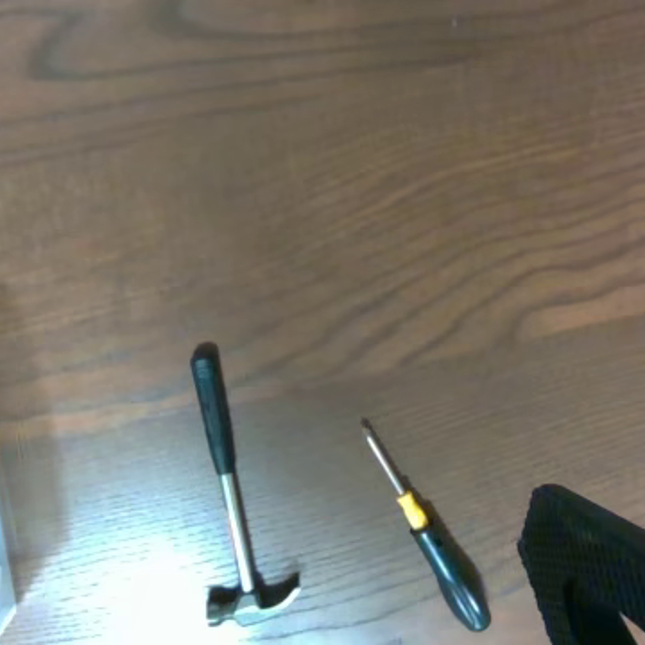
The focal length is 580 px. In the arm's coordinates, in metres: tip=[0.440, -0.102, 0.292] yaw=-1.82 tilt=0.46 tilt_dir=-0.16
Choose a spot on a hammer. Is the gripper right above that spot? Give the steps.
Hammer: pixel (251, 601)
Where the gripper would land: (262, 384)
Error right in the picture ≈ -0.007 m
Error up in the picture ≈ -0.146 m
Picture right, in the arm's axes = (cos(yaw), sin(yaw)) = (cos(-1.82), sin(-1.82)) = (-0.247, -0.969)
Picture up, in the arm's axes = (-sin(yaw), cos(yaw)) = (0.969, -0.247)
Move = error right · picture right + error up · picture up = -0.007 · (-0.247, -0.969) + (-0.146) · (0.969, -0.247) = (-0.140, 0.043) m
Target = tip + move = (0.440, -0.102) + (-0.140, 0.043) = (0.300, -0.059) m
Length of the move = √((-0.140)² + 0.043²) = 0.146 m
Lined up (within 0.02 m)? 0.146 ≥ 0.02, so no
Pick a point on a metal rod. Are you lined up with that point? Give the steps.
Metal rod: pixel (242, 554)
Where the gripper would land: (262, 384)
Error right in the picture ≈ -0.013 m
Error up in the picture ≈ -0.116 m
Picture right, in the arm's axes = (cos(yaw), sin(yaw)) = (cos(-1.82), sin(-1.82)) = (-0.247, -0.969)
Picture up, in the arm's axes = (-sin(yaw), cos(yaw)) = (0.969, -0.247)
Move = error right · picture right + error up · picture up = -0.013 · (-0.247, -0.969) + (-0.116) · (0.969, -0.247) = (-0.109, 0.041) m
Target = tip + move = (0.440, -0.102) + (-0.109, 0.041) = (0.331, -0.061) m
Length of the move = √((-0.109)² + 0.041²) = 0.116 m
Lined up (within 0.02 m)? 0.116 ≥ 0.02, so no
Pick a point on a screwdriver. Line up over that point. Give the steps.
Screwdriver: pixel (466, 602)
Where the gripper would land: (262, 384)
Error right in the picture ≈ 0.134 m
Error up in the picture ≈ -0.140 m
Picture right, in the arm's axes = (cos(yaw), sin(yaw)) = (cos(-1.82), sin(-1.82)) = (-0.247, -0.969)
Picture up, in the arm's axes = (-sin(yaw), cos(yaw)) = (0.969, -0.247)
Move = error right · picture right + error up · picture up = 0.134 · (-0.247, -0.969) + (-0.140) · (0.969, -0.247) = (-0.169, -0.095) m
Target = tip + move = (0.440, -0.102) + (-0.169, -0.095) = (0.271, -0.197) m
Length of the move = √((-0.169)² + (-0.095)²) = 0.194 m
Already lined up (within 0.02 m)? 0.194 ≥ 0.02, so no
